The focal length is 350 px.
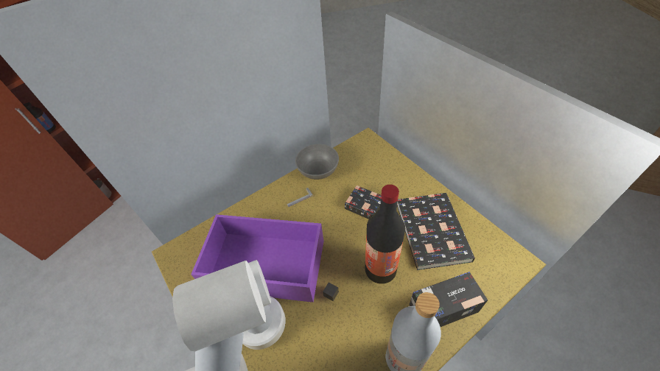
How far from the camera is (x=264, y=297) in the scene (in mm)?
598

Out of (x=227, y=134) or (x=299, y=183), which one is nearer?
(x=299, y=183)

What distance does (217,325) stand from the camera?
1.321 feet

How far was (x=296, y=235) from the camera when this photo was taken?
2.865ft

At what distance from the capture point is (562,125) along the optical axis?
67.8 cm

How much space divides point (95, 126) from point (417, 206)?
84.3cm

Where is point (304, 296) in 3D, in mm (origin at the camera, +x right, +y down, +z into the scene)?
(-56, 246, 769)

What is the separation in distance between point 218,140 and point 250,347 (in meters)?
0.66

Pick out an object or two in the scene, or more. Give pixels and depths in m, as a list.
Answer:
- box [454,298]: 0.706 m
- bowl [317,161]: 1.063 m
- block [331,291]: 0.778 m
- book [434,232]: 0.865 m

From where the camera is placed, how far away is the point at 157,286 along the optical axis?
63.66 inches

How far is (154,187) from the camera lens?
3.553ft

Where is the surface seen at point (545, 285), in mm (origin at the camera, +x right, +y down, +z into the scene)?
(941, 436, 1516)

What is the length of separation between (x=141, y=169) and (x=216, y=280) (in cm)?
74.7

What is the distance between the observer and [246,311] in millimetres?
409

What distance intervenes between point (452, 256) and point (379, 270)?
193mm

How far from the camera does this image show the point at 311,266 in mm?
757

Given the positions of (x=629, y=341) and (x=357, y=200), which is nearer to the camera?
(x=357, y=200)

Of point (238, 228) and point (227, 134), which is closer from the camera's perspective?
point (238, 228)
